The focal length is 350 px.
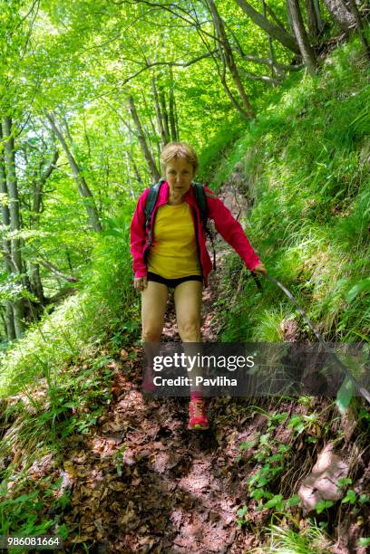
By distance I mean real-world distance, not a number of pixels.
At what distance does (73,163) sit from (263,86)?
6962 millimetres

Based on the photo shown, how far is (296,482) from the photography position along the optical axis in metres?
2.04

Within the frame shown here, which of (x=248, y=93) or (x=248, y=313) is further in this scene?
(x=248, y=93)

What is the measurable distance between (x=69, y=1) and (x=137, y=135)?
12.6 feet

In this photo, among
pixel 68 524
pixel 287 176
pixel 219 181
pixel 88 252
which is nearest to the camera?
pixel 68 524

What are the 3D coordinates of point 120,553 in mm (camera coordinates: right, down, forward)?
(-414, 1769, 2242)

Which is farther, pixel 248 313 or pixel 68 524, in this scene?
pixel 248 313

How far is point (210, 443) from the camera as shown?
113 inches

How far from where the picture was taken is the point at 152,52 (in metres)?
7.83

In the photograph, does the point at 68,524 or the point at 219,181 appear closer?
the point at 68,524

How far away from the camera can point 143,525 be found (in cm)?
238

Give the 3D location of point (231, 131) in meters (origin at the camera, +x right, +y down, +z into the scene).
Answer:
(1.11, -3.46, 8.34)

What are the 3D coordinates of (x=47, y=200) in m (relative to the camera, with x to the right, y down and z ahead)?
(-6.56, -3.66, 16.77)

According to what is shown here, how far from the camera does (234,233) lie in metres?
3.16

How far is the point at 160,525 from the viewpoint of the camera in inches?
93.8

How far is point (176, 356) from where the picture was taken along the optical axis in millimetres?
3846

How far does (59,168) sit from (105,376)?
529 inches

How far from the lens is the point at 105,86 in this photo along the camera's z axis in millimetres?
7262

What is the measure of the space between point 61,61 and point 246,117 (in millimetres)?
3748

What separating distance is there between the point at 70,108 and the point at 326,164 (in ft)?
20.3

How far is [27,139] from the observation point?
14227 mm

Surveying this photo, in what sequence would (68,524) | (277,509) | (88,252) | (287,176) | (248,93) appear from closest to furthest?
(277,509) → (68,524) → (287,176) → (248,93) → (88,252)

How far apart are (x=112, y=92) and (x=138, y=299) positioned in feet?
14.6
